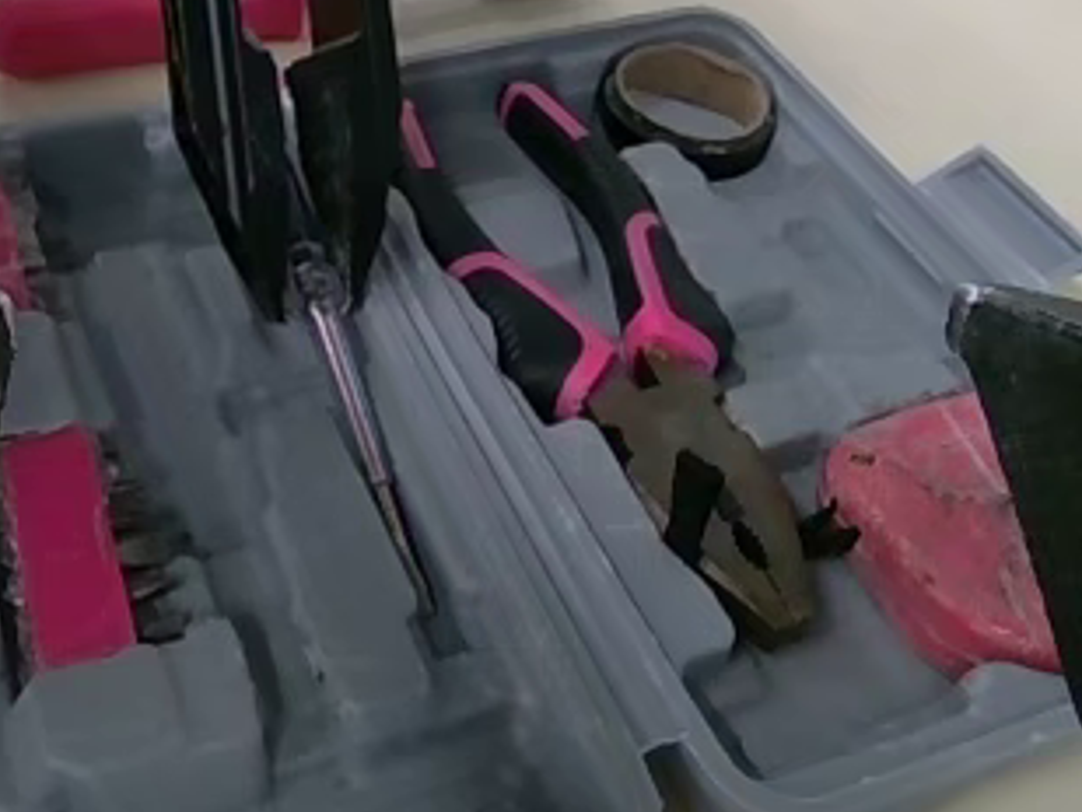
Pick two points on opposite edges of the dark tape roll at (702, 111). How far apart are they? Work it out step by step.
Real size ≈ 4.1 cm
Edges: (603, 77), (772, 135)
Size in pixels = sqrt((772 - 603)^2 + (135 - 77)^2) = 179 px
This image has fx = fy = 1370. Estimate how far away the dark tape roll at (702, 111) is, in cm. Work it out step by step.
Distance = focal length * real size / size in pixels = 1370 * 4.1 / 179 = 31.4 cm
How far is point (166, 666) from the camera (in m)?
0.216
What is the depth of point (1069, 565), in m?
0.087
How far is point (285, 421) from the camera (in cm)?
26.1
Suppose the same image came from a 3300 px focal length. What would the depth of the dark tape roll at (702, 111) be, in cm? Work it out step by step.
Distance = focal length * real size / size in pixels = 3300 * 4.1 / 179 = 75.6 cm
